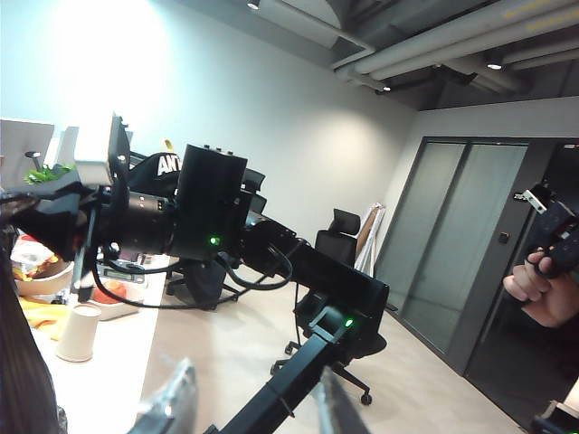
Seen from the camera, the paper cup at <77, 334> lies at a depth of 82cm.
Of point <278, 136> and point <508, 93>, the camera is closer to point <508, 93>.
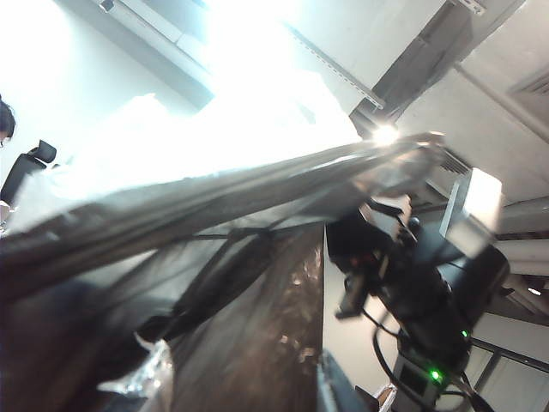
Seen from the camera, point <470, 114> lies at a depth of 284cm.
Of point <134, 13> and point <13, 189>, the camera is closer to point <13, 189>.
